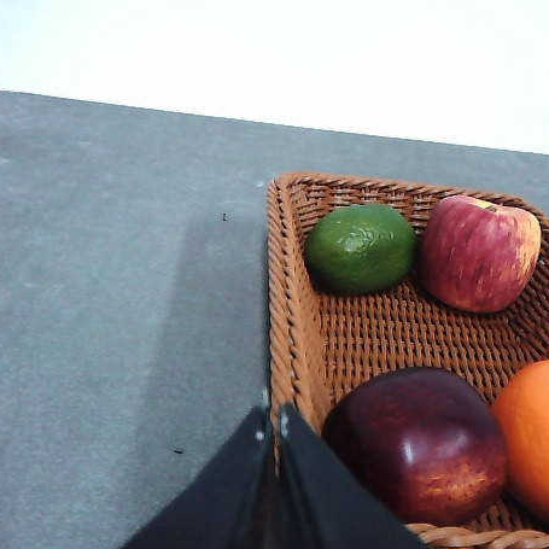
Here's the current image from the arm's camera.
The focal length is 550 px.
> Give me the depth of the dark red apple at pixel (419, 442).
a) 190 mm
b) 274 mm
a
> What's the actual width across the lime-like green fruit at pixel (361, 247)?
a) 71 mm
b) 127 mm
a
> Please report the distance between the lens and the basket at pixel (408, 326).
a) 195 mm
b) 344 mm
b
> For the log: distance between the basket at pixel (408, 326) and the lime-like green fruit at pixel (361, 247)?
a) 89 mm
b) 59 mm
b
